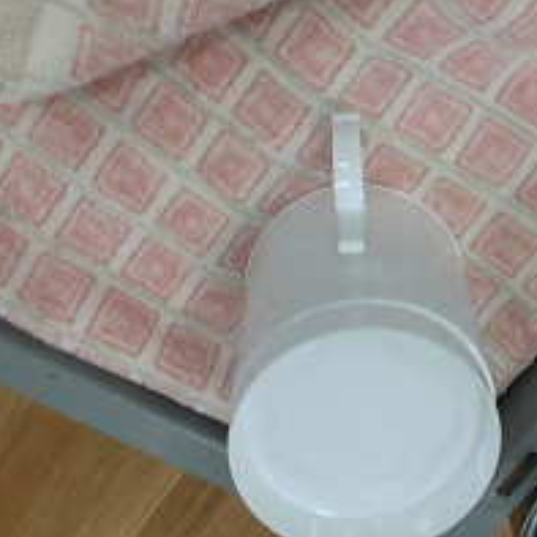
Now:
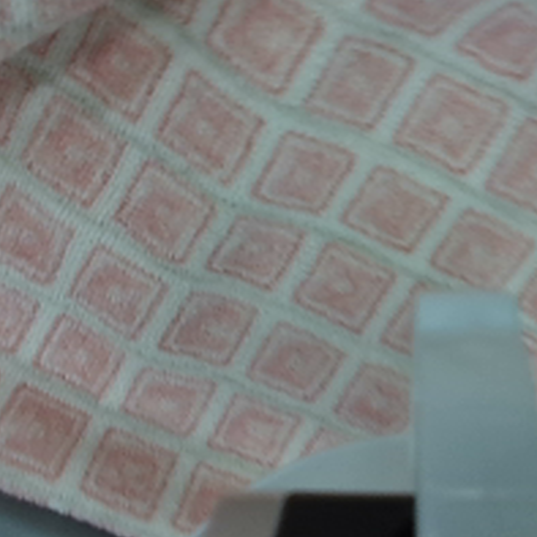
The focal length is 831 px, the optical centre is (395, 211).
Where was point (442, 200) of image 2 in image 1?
[425, 170]
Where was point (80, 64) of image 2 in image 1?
[181, 60]
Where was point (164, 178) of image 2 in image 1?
[234, 144]
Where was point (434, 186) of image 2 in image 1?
[419, 160]
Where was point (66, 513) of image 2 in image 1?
[141, 383]
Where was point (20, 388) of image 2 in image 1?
[111, 290]
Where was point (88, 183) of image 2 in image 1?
[179, 144]
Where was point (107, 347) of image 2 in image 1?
[179, 263]
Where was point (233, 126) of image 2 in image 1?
[288, 110]
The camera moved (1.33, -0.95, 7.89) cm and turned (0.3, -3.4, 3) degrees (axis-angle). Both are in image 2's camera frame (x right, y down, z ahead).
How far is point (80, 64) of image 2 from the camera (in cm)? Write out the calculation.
In image 1: (181, 60)
Lens distortion: small
With the camera's turn undone = (181, 60) rotated by (-0.3, 3.4, -3) degrees = (226, 76)
Shift in x = 226 - 80 = 146 px
Pixels from centre = 226 - 395 = -169 px
Depth = (focal length * move right - pixels from centre * move ahead) / shift = (831 * 1.33 - (-169) * 7.89) / 146 = (1105.23 - (-1333.41)) / 146 = 2438.64 / 146 = 16.7 cm
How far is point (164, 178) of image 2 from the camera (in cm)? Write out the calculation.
In image 1: (234, 144)
Lens distortion: small
With the camera's turn undone = (234, 144) rotated by (-0.3, 3.4, -3) degrees = (282, 156)
Shift in x = 282 - 164 = 118 px
Pixels from centre = 282 - 395 = -113 px
Depth = (focal length * move right - pixels from centre * move ahead) / shift = (831 * 1.33 - (-113) * 7.89) / 118 = (1105.23 - (-891.57)) / 118 = 1996.8 / 118 = 16.9 cm
